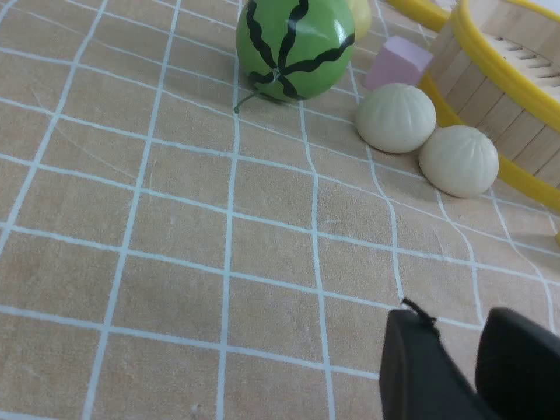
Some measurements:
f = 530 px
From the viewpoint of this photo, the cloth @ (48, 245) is 216 millimetres away.
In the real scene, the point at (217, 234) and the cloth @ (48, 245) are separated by 78 millimetres, point to point.
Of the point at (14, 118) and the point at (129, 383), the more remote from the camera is the point at (14, 118).
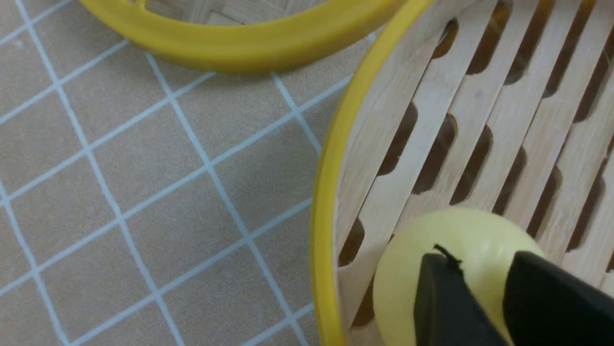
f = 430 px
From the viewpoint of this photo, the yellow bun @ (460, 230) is 121 millimetres away.
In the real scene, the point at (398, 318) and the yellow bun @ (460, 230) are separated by 30 millimetres, point to point.
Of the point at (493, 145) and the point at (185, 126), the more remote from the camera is the point at (185, 126).
